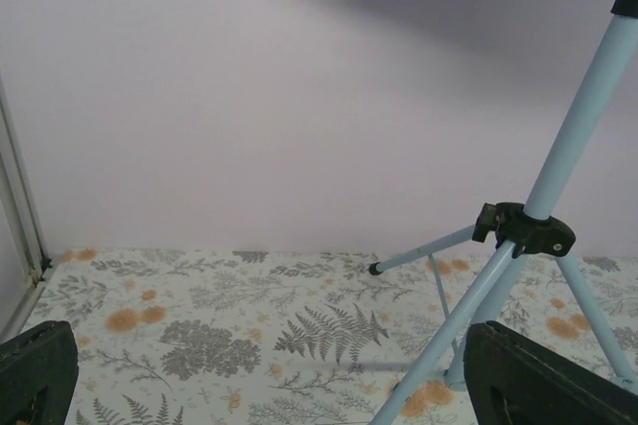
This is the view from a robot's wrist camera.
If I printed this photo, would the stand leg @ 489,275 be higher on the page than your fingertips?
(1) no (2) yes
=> 2
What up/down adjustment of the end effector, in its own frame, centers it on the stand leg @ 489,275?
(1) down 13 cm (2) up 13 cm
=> 1
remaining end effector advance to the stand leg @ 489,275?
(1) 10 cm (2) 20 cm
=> 2
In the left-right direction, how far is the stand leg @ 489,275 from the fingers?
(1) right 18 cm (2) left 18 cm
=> 1
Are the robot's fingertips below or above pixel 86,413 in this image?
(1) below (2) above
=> 2
